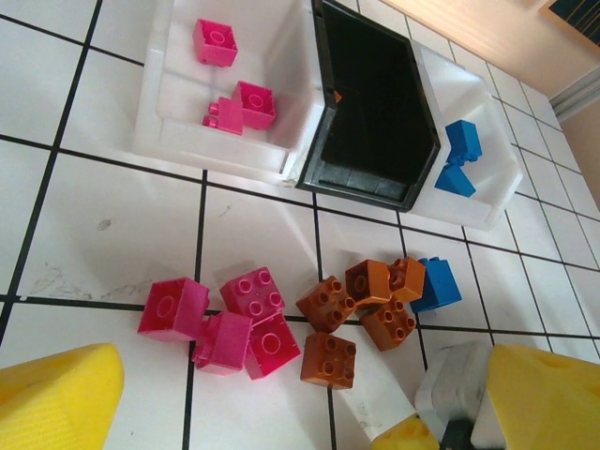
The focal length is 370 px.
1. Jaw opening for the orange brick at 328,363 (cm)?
3.5cm
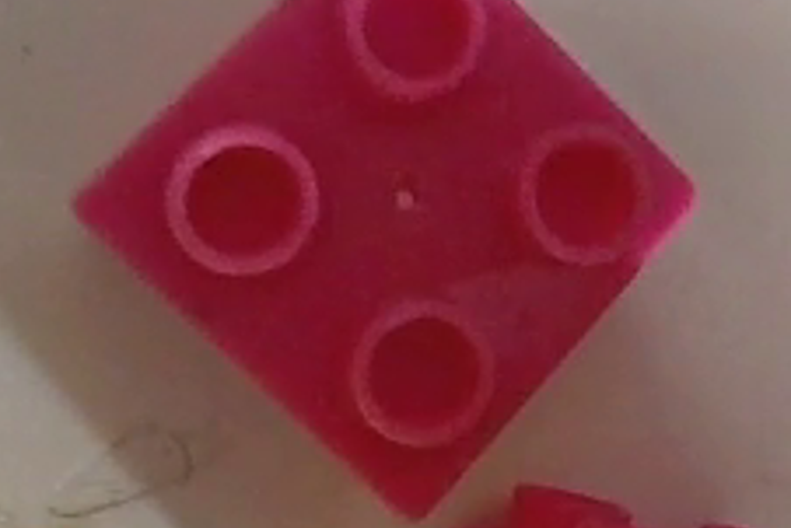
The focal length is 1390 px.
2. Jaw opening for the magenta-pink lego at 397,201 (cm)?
3.1cm
